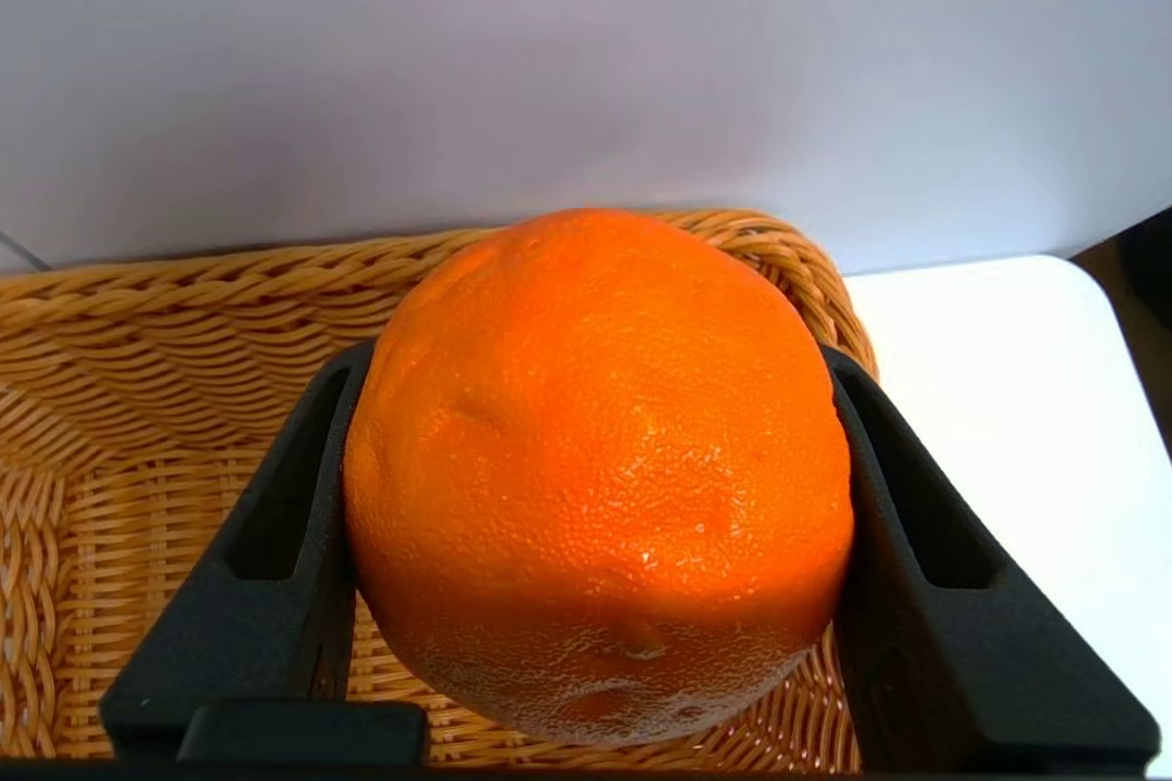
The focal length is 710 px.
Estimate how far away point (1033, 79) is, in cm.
18.5
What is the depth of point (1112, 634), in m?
0.276
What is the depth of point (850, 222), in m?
0.255
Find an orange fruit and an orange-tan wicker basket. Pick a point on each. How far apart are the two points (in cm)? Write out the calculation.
Orange fruit: at (597, 464), depth: about 7.5 cm
Orange-tan wicker basket: at (58, 405), depth: about 22.3 cm
Offset in the image plane: about 15.6 cm
Depth offset = 22.3 - 7.5 = 14.8 cm
Distance = sqrt(offset in the image plane^2 + depth offset^2) = sqrt(15.6^2 + 14.8^2) = 21.5 cm
